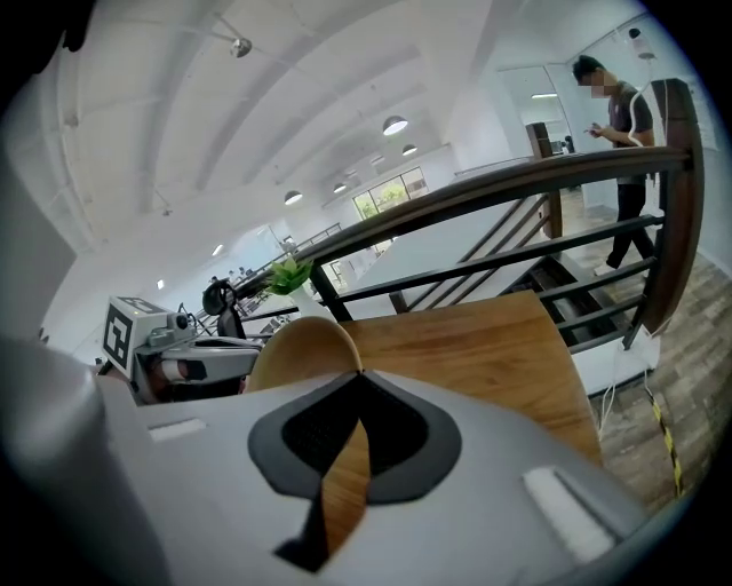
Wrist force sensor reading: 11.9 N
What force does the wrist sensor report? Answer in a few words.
11.9 N
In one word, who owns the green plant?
Unknown
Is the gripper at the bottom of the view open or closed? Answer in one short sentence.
The gripper looks closed, with its fingertips meeting.
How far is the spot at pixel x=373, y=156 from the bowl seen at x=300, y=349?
701 centimetres.
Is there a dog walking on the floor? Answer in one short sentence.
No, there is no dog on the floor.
